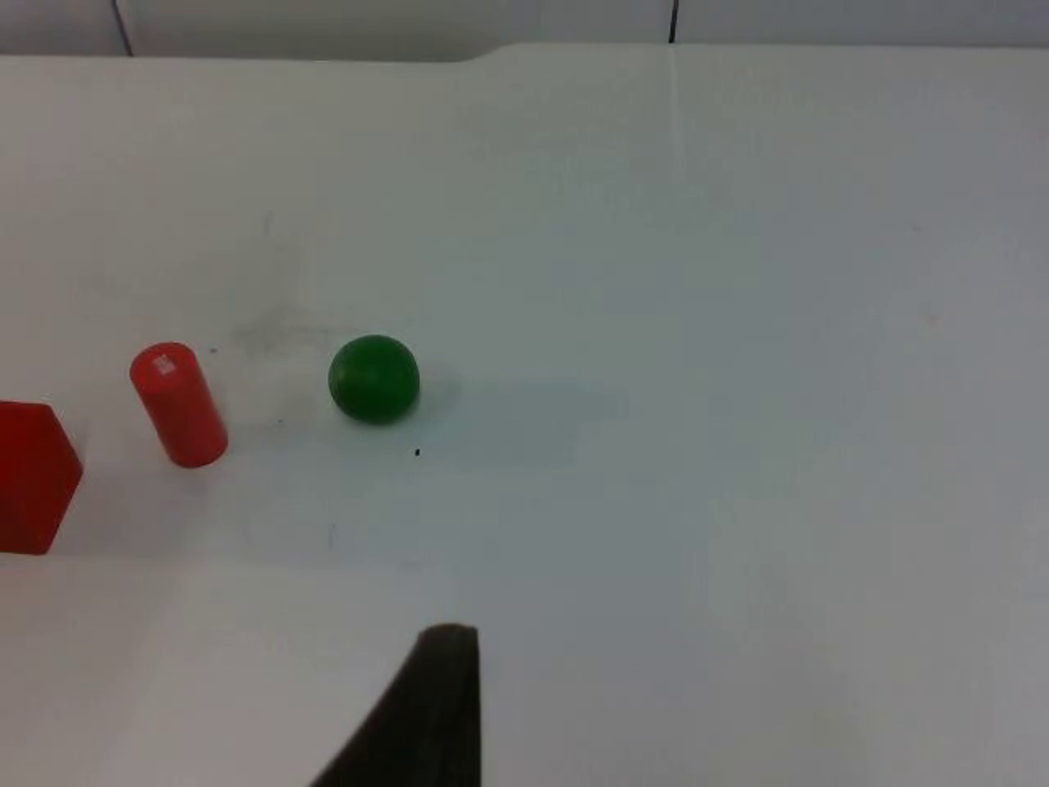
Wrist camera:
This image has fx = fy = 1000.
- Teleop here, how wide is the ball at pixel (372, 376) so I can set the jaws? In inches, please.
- 1.7 inches
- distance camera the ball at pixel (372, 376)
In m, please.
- 0.474 meters
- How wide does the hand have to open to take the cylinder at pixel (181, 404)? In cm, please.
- 2.7 centimeters
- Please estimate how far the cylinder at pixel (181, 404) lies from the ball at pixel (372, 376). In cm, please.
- 8.6 centimeters
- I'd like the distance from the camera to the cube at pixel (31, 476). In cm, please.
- 43.1 centimeters
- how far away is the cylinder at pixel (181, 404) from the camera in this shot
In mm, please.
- 445 millimeters
